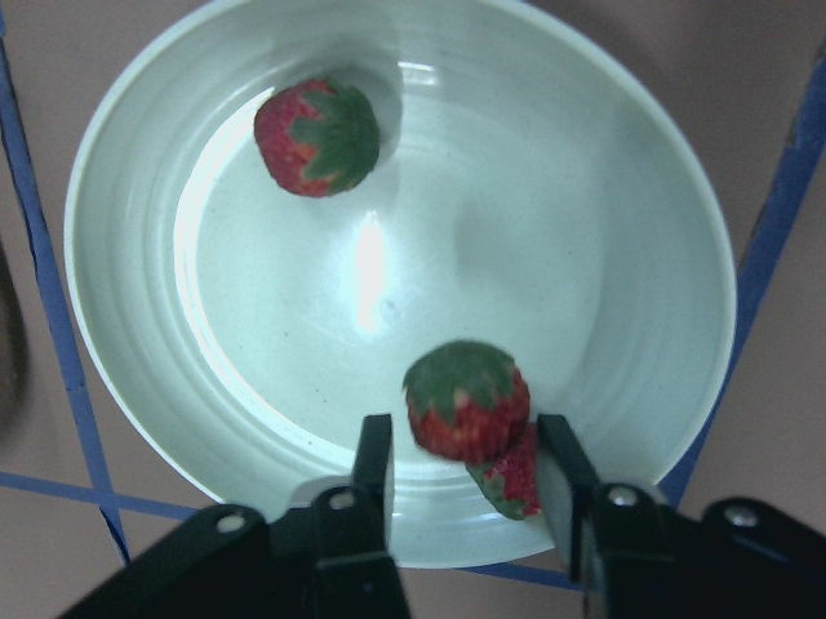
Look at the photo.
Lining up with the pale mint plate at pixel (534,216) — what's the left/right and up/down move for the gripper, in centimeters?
2.0 to the right and 6.0 up
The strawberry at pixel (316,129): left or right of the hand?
left
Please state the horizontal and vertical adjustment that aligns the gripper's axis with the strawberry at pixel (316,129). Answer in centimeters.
3.8 to the left and 8.3 up
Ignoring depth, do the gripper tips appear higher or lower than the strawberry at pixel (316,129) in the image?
lower
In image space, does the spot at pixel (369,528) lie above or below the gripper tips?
below
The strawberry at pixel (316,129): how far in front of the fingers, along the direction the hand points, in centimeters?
0.7
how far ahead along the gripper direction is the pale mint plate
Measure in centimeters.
3.1
